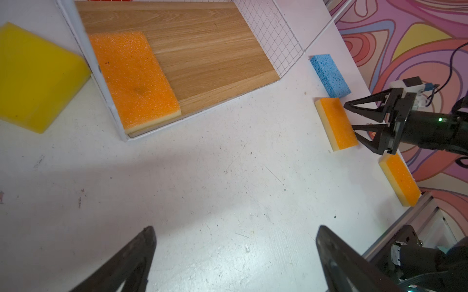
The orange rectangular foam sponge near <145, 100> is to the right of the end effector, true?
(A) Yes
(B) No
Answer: B
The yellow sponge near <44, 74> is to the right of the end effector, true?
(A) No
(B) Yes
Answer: A
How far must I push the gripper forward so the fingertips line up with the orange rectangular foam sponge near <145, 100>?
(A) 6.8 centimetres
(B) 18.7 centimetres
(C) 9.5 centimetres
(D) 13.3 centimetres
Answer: D
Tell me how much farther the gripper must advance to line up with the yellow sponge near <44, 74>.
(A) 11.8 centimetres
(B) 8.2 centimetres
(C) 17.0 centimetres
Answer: A
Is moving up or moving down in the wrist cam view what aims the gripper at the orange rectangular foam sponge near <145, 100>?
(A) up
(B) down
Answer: A
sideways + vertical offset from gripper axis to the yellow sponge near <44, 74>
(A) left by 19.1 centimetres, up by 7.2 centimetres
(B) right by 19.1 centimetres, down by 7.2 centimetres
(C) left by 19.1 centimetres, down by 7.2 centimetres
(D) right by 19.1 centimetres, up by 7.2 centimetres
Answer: A
